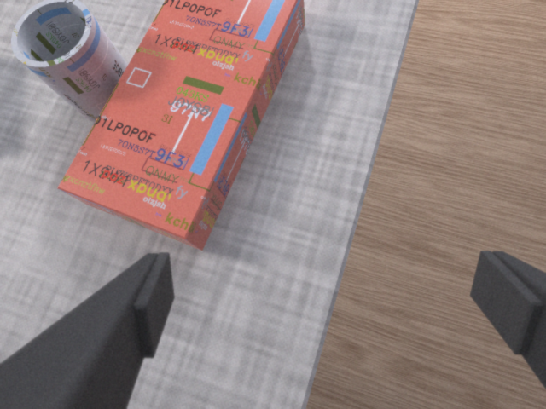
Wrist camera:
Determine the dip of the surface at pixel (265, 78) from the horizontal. 89 degrees
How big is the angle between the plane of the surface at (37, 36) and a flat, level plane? 90 degrees
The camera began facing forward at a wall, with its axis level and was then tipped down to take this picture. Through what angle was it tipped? 71 degrees
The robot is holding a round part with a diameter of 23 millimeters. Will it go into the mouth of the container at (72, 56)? yes
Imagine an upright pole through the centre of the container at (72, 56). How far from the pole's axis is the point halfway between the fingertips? 180 millimeters
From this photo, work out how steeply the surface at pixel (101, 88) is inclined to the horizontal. 90 degrees
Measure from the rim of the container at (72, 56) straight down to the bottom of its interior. 51 millimeters
